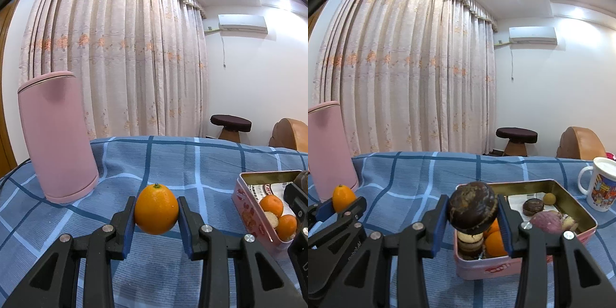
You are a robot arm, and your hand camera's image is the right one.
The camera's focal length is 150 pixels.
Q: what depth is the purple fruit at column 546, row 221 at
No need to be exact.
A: 15 cm
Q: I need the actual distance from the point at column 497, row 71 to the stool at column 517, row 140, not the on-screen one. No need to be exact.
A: 135 cm
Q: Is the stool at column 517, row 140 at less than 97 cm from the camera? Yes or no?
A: No
